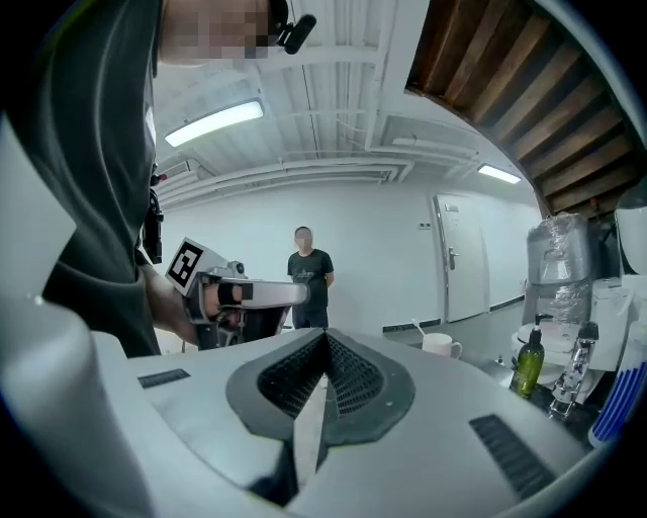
Would you say point [235, 225] or the cup @ [443, 344] is farther from the camera?

The more distant is point [235, 225].

For this photo, is point [366, 139] or point [432, 306] closer to the camera?

Looks like point [366, 139].

In this picture, how far from the camera is point [385, 244]?

Roughly 206 centimetres.

Distance, the cup @ [443, 344] to point [224, 132]?

Estimated: 259 centimetres.

Let me know the depth of point [205, 305].

Its depth is about 14 centimetres.

depth of point [208, 193] relative to point [224, 132], how much more

Looks like 94 centimetres.

So how far is point [432, 306] from point [385, 244]?

Approximately 114 centimetres.

